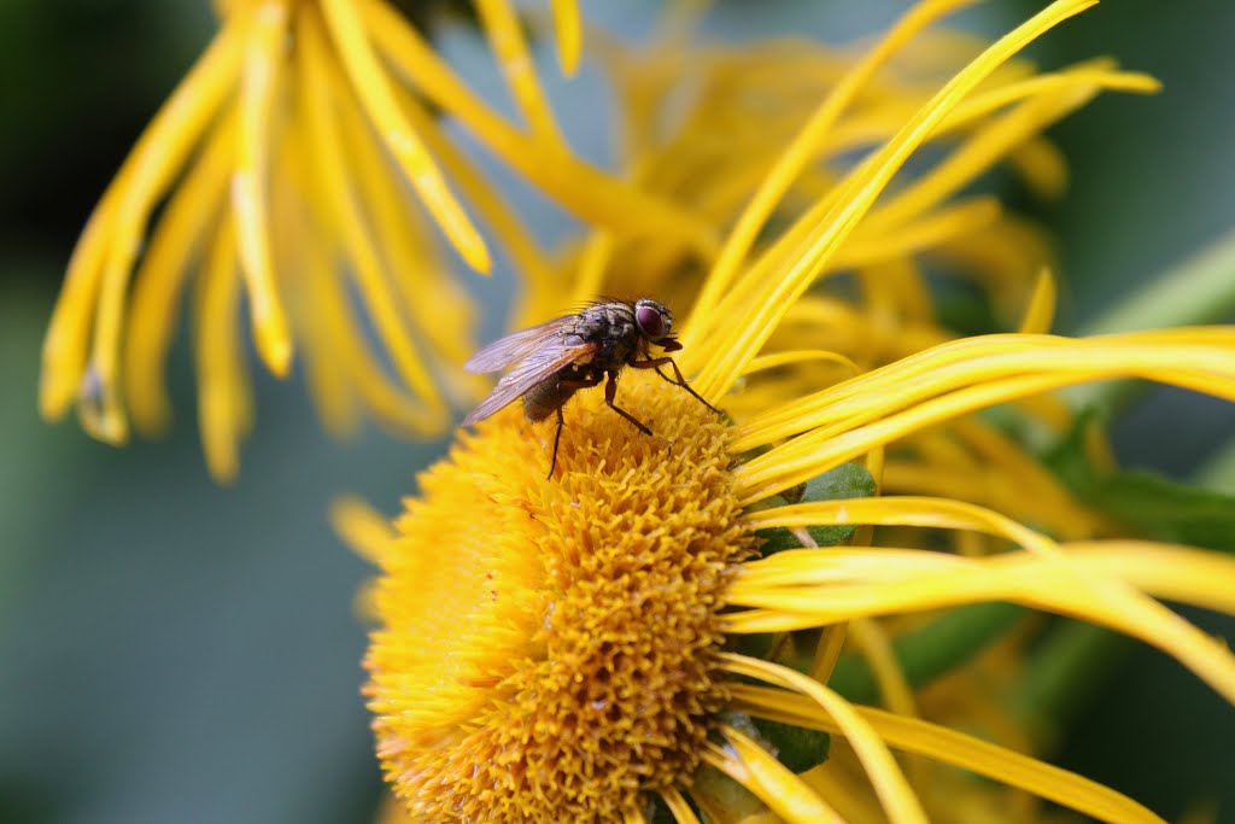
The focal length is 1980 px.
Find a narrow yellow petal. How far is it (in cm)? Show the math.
Position in the image: (127, 225)
Opposite edges: (42, 414), (227, 24)
Apparent size = sqrt((227 - 42)^2 + (414 - 24)^2) = 432 px
Physical size: about 2.0 cm
Distance from the camera = focal length * physical size / apparent size = 1980 * 2.0 / 432 = 9.2 cm
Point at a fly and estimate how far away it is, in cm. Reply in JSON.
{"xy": [577, 360], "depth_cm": 7.6}
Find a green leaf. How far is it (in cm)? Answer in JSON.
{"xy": [817, 492], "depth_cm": 7.0}
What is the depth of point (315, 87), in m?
0.09
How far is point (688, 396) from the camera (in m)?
0.07
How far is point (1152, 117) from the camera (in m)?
0.11
